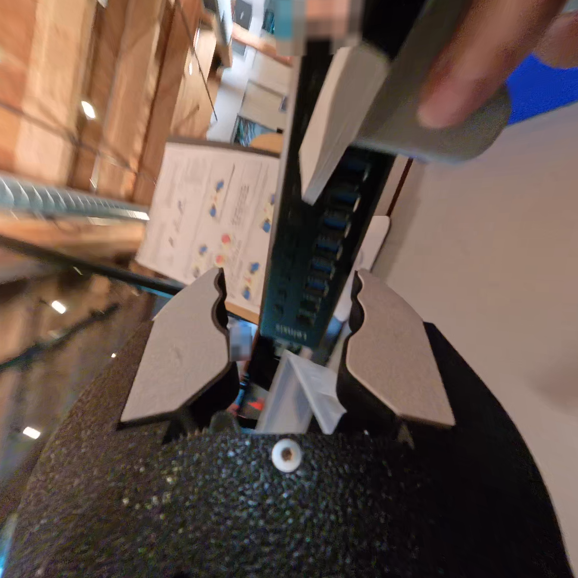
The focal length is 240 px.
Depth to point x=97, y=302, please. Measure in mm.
The camera is 4638 millimeters from point x=97, y=302.
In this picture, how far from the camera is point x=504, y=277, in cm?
That's 22.4 centimeters.
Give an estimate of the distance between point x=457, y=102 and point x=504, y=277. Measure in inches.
I'd say 8.6 inches.
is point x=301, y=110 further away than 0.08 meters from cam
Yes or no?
yes
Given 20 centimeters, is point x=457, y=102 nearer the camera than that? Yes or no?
yes
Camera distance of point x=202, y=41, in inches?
It's roughly 195.1 inches from the lens.
